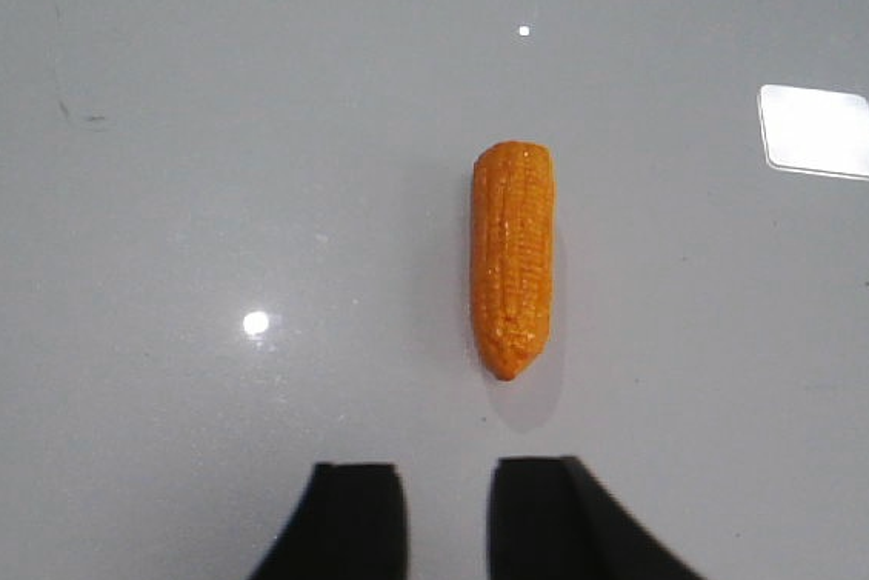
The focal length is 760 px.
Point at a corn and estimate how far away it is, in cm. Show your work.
Location: (512, 260)
Endpoints: (469, 260), (552, 262)
Apparent size = √((552 − 469)² + (262 − 260)²) = 83 px
Real size ≈ 4.1 cm
Depth = focal length × real size / apparent size = 760 × 4.1 / 83 = 37.5 cm
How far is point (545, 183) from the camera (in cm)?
38.9
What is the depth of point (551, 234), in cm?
38.3
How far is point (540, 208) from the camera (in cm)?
38.0
